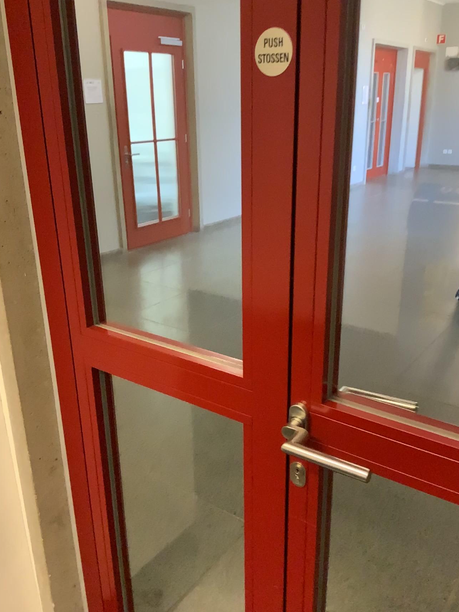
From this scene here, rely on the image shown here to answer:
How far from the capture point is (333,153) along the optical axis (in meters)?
0.76

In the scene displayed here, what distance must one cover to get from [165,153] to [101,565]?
116 centimetres

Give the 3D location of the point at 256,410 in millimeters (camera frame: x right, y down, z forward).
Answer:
(46, 180, 978)

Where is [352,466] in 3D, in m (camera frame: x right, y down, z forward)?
(0.18, 0.23, 0.82)

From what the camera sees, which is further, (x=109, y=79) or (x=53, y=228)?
(x=109, y=79)

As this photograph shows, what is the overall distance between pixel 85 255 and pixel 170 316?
28.2 inches

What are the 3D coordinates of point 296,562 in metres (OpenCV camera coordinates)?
(0.12, 0.47, 1.03)

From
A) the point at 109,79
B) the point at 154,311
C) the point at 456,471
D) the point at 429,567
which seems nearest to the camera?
the point at 456,471

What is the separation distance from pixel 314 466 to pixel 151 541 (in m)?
1.30

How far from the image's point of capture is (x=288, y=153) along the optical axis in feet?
2.64

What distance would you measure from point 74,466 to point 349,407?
79cm

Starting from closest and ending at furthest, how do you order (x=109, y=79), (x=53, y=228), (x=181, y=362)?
(x=181, y=362) < (x=53, y=228) < (x=109, y=79)

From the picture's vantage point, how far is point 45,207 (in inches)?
46.2

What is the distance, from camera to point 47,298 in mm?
1259

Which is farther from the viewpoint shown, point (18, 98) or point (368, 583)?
point (368, 583)

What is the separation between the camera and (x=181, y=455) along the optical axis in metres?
2.14

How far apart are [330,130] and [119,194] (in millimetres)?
965

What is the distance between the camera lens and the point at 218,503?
7.67 feet

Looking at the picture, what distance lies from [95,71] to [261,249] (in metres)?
0.88

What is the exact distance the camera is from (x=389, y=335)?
3907mm

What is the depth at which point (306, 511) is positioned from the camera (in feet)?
3.19

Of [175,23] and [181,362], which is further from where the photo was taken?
[175,23]

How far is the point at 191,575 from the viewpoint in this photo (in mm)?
1976
